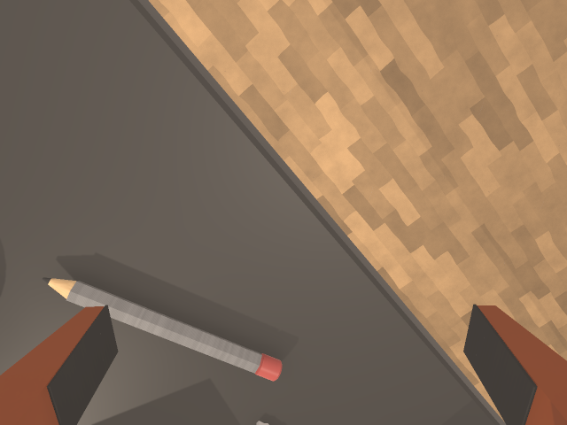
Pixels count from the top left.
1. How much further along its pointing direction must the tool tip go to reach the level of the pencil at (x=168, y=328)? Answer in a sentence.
Projected onto the approach axis, the distance from the fingertips to the pencil at (x=168, y=328) comes to 41 millimeters.
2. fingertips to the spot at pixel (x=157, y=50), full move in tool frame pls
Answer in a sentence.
Using the gripper's own axes, the move from the fingertips to the spot at pixel (x=157, y=50) is 47 millimeters left, 76 millimeters up and 55 millimeters forward.
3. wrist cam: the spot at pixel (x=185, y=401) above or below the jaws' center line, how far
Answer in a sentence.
Relative to where the jaws point in the wrist view, the spot at pixel (x=185, y=401) is 84 millimeters down.
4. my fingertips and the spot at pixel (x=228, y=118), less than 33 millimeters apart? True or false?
False.
